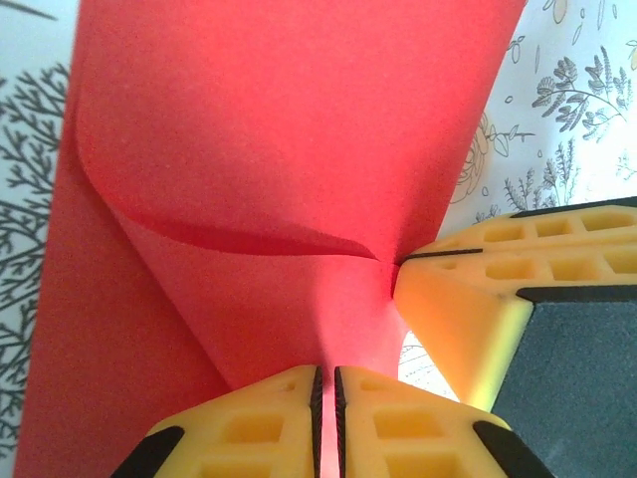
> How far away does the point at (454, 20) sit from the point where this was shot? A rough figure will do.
96mm.
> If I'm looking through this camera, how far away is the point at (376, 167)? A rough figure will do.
93mm.
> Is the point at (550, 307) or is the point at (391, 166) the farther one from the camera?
The point at (391, 166).
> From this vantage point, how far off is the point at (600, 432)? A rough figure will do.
80mm.
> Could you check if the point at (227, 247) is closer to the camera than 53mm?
No.
